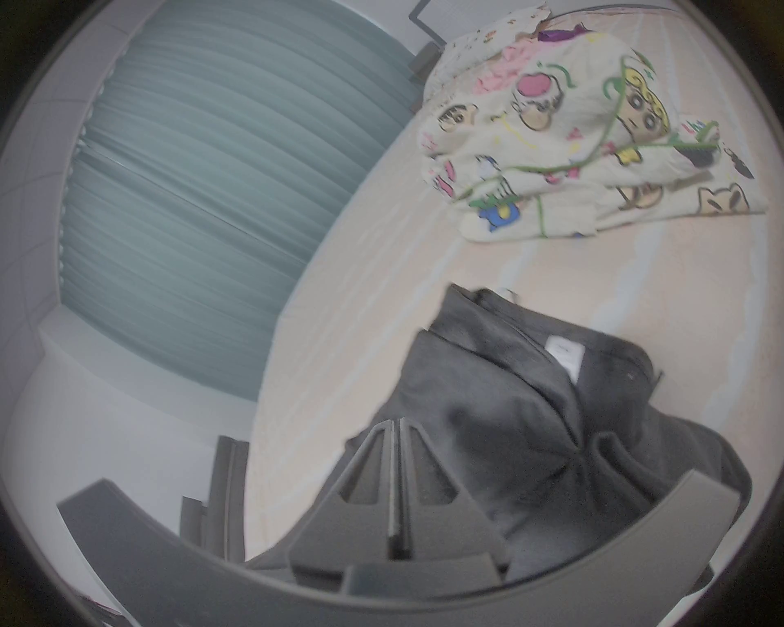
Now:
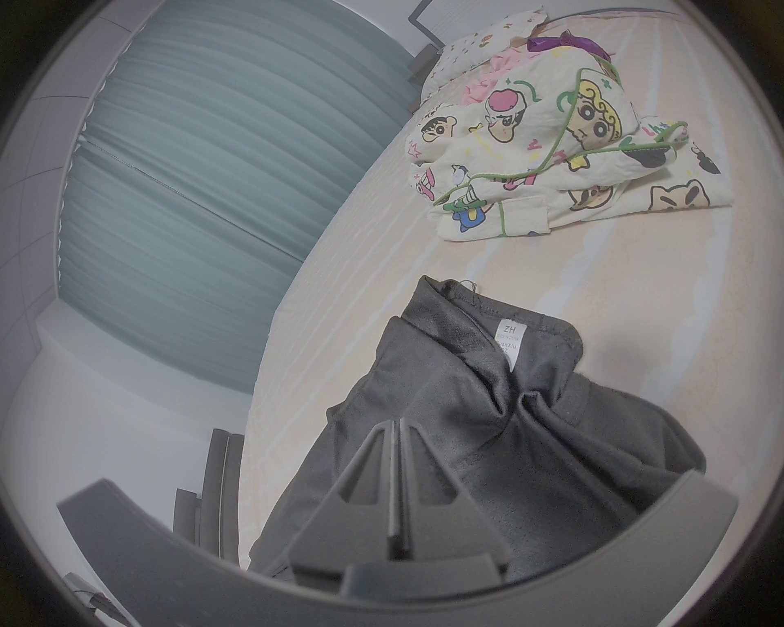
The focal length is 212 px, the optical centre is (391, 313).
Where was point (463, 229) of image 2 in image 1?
[492, 229]
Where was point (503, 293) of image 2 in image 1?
[548, 304]
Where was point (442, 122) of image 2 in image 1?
[460, 110]
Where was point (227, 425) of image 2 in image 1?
[232, 432]
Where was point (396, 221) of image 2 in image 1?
[407, 220]
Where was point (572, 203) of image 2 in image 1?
[622, 202]
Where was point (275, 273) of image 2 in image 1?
[278, 276]
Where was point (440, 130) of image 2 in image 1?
[458, 119]
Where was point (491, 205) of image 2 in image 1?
[527, 201]
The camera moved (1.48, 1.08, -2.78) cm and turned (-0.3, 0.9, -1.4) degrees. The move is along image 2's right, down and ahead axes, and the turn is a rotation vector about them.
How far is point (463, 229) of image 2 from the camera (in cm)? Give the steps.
In image 1: (492, 229)
Lens distortion: too large to triangulate
Depth ≈ 18.7 cm
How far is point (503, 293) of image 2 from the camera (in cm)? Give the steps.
In image 1: (548, 304)
Lens distortion: too large to triangulate
Depth ≈ 14.3 cm
